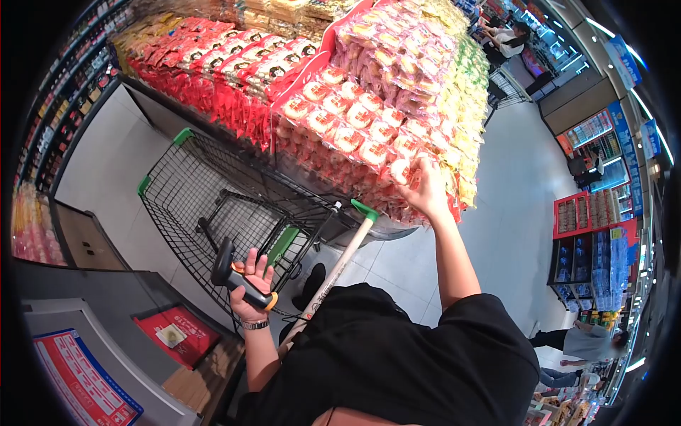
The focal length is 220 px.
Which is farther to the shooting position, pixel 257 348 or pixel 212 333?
pixel 212 333

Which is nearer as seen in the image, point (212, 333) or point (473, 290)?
point (473, 290)

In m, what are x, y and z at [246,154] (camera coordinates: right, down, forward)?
(-0.400, -0.269, 0.802)

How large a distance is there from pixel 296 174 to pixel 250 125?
25.9cm

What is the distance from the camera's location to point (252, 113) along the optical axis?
472mm

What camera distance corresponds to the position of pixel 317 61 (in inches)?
17.78

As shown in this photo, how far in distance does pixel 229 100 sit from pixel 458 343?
70.0cm

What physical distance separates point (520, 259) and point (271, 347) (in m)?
2.80

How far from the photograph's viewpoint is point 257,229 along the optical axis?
1.00 meters

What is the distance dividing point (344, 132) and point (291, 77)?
7.58 inches

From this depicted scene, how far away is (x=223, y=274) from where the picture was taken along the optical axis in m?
0.37

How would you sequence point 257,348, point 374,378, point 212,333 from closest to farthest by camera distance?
1. point 374,378
2. point 257,348
3. point 212,333

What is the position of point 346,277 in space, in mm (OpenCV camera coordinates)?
(17, 388, 1446)

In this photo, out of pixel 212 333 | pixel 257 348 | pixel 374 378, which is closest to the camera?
pixel 374 378

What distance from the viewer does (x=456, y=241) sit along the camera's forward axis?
1.274ft

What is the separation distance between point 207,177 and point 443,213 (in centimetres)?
102.0

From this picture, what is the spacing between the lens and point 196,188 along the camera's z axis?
2.876 feet

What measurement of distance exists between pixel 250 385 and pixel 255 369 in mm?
58

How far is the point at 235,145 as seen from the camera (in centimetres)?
75.1

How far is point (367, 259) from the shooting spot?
1.50 m

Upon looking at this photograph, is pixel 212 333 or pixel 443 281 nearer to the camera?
pixel 443 281

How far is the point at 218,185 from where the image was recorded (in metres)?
0.96

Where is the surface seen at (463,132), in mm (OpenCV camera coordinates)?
(365, -269, 557)
